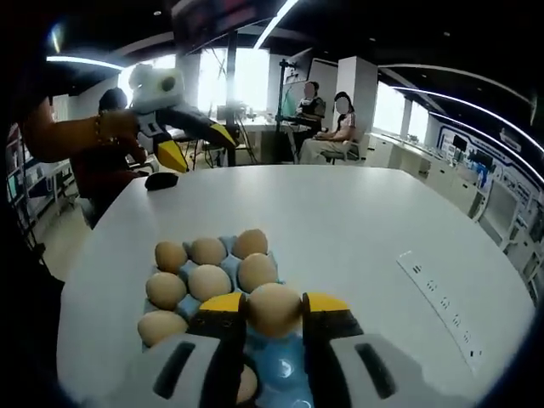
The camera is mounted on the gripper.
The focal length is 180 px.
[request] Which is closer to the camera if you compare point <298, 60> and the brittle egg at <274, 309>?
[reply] brittle egg at <274, 309>
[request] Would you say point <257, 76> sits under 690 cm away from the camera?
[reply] Yes.
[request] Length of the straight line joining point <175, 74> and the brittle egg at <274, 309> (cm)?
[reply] 29.9
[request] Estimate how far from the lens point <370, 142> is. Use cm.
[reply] 310.3
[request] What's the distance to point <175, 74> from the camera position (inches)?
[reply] 6.7
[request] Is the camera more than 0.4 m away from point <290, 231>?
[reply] No.
